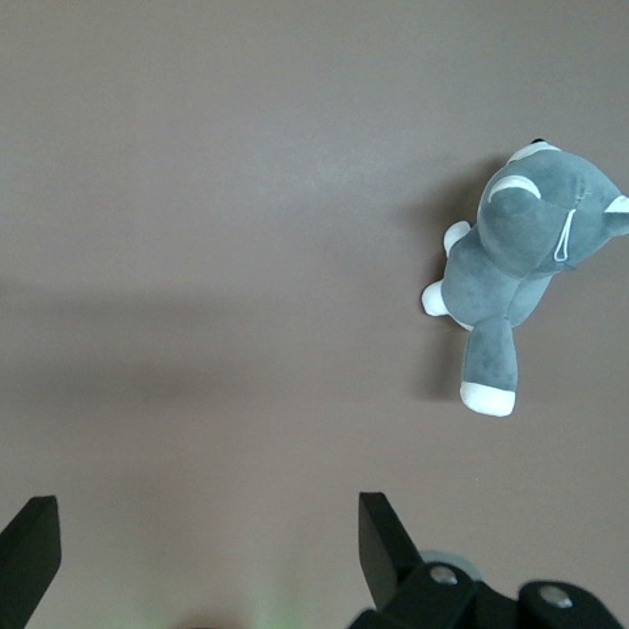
| the dog plush depth estimate | 49.0 centimetres |
| the dog plush offset above or below gripper aim (wrist camera) | up 6.0 centimetres |
| TCP lateral offset to the dog plush | right 27.8 centimetres |
